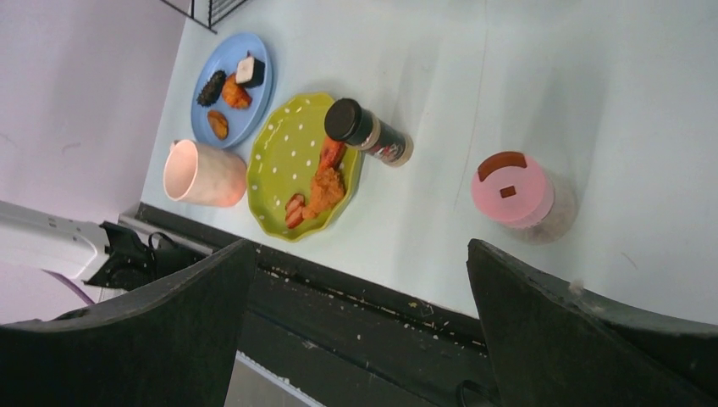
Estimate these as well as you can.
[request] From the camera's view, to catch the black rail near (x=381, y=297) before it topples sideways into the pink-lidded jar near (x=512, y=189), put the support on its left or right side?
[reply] Right
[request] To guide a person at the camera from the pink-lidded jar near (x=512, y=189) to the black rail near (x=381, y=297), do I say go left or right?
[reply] Left
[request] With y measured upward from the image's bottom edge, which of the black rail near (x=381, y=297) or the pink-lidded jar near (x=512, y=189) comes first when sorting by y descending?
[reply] The pink-lidded jar
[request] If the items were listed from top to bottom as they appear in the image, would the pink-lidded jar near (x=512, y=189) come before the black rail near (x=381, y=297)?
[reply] Yes
